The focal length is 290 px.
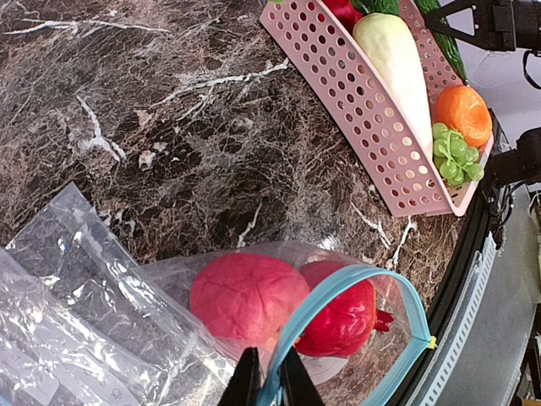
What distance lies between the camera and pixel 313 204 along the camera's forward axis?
259 mm

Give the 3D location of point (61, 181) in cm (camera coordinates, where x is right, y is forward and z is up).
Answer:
(-14.8, 17.7, 1.7)

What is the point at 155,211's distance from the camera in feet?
0.667

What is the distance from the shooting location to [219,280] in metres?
0.143

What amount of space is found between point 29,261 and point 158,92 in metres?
0.167

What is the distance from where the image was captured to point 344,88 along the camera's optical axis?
24.9 cm

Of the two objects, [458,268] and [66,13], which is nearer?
[66,13]

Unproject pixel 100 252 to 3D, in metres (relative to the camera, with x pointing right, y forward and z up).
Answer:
(-0.115, 0.181, -0.034)

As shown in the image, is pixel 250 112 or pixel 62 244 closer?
pixel 62 244

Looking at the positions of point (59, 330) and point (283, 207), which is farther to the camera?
point (283, 207)

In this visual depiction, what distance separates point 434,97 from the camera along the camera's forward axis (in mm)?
342

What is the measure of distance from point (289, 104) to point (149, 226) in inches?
6.75

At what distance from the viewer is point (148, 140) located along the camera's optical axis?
21.0 cm

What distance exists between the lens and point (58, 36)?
187 millimetres

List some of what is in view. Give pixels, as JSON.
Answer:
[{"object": "flat clear plastic zip-top bag", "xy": [161, 274]}]

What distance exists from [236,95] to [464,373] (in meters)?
0.500

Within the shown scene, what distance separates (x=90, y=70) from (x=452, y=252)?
470 millimetres

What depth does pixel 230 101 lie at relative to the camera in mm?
245
